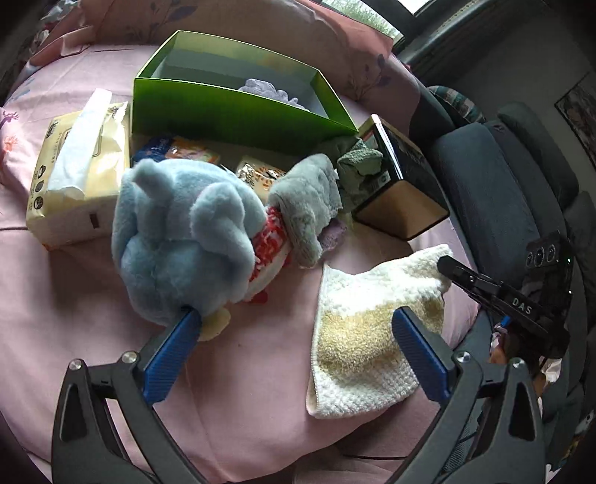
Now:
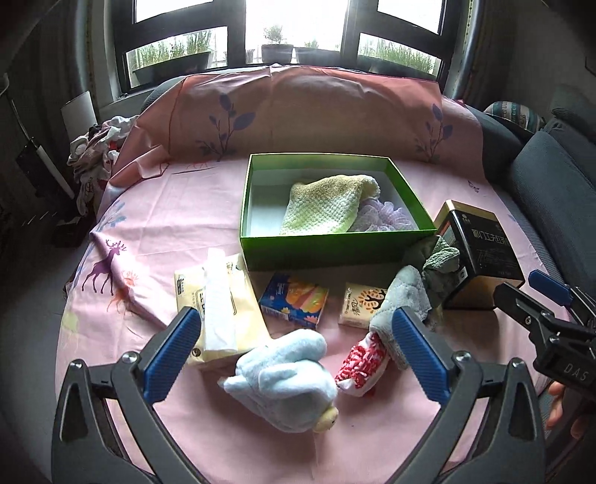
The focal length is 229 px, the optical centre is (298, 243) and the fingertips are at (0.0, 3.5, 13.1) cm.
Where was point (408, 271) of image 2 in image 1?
[321, 158]
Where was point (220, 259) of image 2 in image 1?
[104, 100]
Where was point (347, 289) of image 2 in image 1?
[243, 162]
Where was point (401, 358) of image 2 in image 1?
[308, 248]
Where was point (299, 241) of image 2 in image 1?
[199, 94]
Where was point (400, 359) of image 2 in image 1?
[307, 250]
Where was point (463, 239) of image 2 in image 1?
[388, 147]
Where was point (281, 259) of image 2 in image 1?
[173, 117]
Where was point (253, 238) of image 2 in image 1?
[148, 80]
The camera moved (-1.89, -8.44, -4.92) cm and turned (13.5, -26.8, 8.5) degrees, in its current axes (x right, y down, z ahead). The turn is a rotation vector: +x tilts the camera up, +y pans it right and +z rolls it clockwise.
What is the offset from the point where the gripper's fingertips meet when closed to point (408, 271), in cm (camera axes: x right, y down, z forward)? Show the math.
Match in image 1: (321, 158)
Lens distortion: too large to triangulate
Depth by eye ≈ 26.4 cm
Right of the camera ≈ 13.9 cm
Down from the camera ≈ 3.6 cm
Offset = (right, down, depth) - fingertips = (13.9, 3.6, 26.4) - (0.0, 3.5, 13.1) = (13.9, 0.1, 13.3) cm
Between the fingers? no
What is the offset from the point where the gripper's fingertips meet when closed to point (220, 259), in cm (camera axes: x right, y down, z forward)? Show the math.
Match in image 1: (104, 100)
Lens distortion: too large to triangulate
Depth by eye ≈ 24.9 cm
Right of the camera ≈ -8.9 cm
Down from the camera ≈ 1.8 cm
Offset = (right, down, depth) - fingertips = (-8.9, 1.8, 24.9) - (0.0, 3.5, 13.1) = (-8.9, -1.7, 11.8) cm
Between the fingers? no
